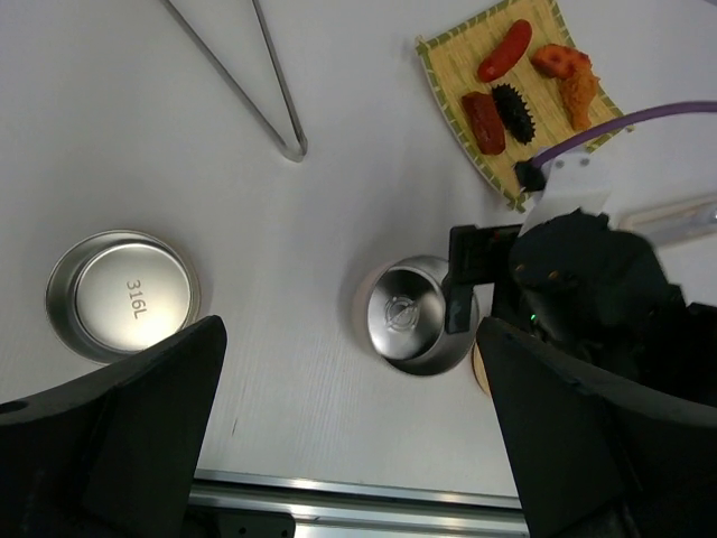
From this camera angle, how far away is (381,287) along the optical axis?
0.454 m

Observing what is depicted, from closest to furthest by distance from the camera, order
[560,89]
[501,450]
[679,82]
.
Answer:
[501,450] → [560,89] → [679,82]

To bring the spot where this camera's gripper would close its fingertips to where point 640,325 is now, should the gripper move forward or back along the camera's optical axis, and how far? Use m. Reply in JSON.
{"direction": "forward", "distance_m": 0.071}

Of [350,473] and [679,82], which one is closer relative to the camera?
[350,473]

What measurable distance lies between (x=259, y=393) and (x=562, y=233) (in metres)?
0.311

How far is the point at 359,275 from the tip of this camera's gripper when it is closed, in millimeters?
308

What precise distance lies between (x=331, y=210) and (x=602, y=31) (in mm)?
438

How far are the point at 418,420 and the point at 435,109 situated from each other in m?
0.343

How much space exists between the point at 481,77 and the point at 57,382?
52.6 cm

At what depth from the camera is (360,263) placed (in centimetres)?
45.8

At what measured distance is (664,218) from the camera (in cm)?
56.0

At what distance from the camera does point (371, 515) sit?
1.465 feet

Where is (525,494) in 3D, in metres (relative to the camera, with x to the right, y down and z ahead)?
(0.043, 0.058, 0.113)

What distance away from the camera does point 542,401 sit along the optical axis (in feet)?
0.335

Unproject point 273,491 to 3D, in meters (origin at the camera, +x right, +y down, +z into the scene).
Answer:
(-0.085, 0.214, 0.426)

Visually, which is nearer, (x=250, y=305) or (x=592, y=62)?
(x=250, y=305)

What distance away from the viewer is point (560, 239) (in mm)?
239

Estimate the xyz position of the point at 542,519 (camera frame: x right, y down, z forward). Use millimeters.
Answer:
(43, 58, 102)

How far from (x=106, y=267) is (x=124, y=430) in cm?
36.0

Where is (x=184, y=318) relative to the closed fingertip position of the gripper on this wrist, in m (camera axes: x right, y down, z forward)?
(-0.158, 0.022, 0.247)

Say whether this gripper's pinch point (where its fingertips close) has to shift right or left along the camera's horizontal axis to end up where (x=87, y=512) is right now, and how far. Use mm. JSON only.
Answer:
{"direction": "left", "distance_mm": 45}

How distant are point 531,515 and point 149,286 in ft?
1.248

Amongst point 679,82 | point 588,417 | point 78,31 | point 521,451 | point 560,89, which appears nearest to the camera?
point 588,417

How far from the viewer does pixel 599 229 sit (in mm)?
227

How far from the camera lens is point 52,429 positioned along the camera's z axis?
0.214 feet

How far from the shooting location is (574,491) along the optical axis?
0.088 m

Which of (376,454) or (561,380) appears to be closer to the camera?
(561,380)
